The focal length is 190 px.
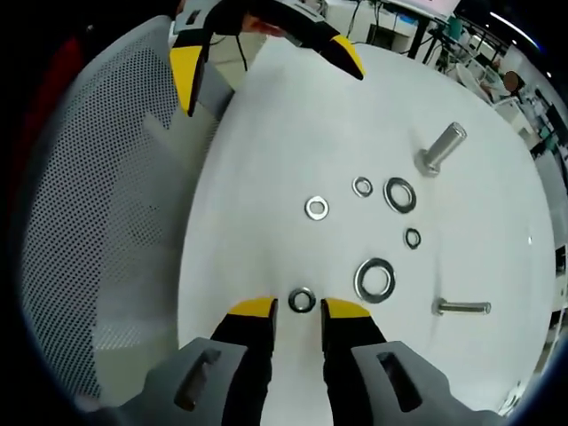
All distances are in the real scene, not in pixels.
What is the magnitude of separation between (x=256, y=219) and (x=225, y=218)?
2.6 centimetres

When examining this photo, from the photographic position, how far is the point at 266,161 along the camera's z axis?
0.541ft

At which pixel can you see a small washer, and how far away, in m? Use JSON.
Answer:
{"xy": [301, 299], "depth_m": 0.126}

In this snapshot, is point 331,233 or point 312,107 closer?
point 331,233

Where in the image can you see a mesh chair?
(97, 221)

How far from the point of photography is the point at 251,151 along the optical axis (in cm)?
17.0

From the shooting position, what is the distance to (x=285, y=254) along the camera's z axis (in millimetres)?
138

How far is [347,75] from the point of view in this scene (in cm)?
22.2

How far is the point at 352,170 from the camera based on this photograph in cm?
16.1

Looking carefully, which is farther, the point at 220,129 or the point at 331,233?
the point at 220,129

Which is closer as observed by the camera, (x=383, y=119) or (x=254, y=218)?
(x=254, y=218)

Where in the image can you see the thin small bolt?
[461, 308]

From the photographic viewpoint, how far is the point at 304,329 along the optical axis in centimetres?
11.8

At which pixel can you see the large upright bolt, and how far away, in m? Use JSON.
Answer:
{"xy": [441, 146], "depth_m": 0.126}

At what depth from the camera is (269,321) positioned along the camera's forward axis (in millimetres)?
80

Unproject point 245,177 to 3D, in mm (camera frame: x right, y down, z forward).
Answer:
(-40, -33, 160)

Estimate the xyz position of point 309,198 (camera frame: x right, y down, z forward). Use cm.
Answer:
(1.5, -1.4, 15.2)

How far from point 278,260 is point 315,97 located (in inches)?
7.65

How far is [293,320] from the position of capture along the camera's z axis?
0.397 ft

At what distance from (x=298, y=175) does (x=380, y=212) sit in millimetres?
77

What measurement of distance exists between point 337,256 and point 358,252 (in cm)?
1.7
